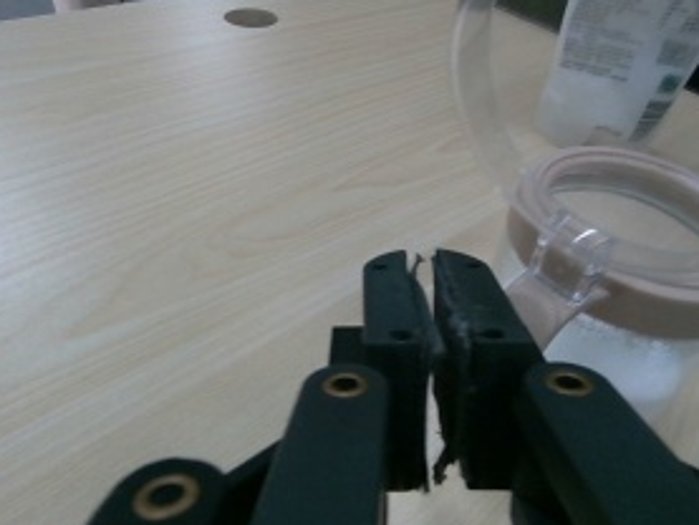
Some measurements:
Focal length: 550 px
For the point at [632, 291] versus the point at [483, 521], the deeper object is the point at [483, 521].
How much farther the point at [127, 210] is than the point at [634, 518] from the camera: 24 centimeters.
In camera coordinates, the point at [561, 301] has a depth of 14 centimeters.
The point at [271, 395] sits 21 centimeters from the camera.
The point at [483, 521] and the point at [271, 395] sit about 9 centimeters from each other.
